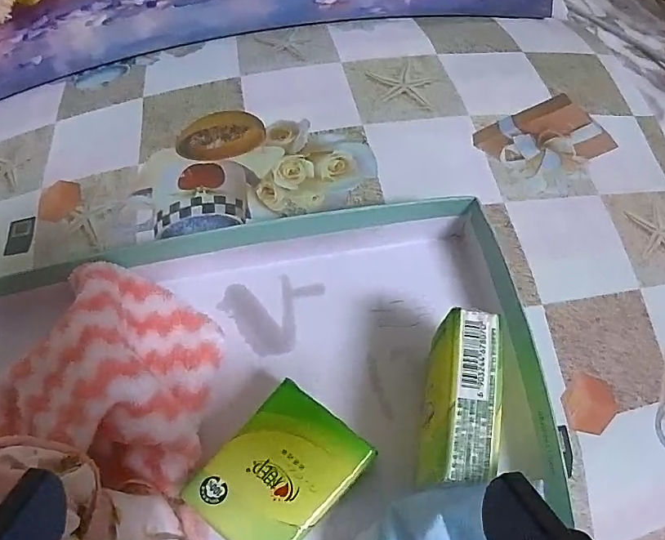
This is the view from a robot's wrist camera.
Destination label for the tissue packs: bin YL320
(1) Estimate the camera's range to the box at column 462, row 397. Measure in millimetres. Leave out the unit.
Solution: 165
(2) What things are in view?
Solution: An open box holding two green packs, a striped cloth and other fabric items, on a checked tablecloth.
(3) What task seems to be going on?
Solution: Sorting items in a box
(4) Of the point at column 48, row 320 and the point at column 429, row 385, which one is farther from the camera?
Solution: point at column 48, row 320
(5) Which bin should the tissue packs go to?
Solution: Bin YL320
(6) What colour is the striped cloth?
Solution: The striped cloth is coral pink and white.
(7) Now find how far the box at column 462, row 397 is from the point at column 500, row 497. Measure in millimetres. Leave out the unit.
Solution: 68
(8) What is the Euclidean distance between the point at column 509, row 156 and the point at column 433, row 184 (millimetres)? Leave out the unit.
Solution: 55
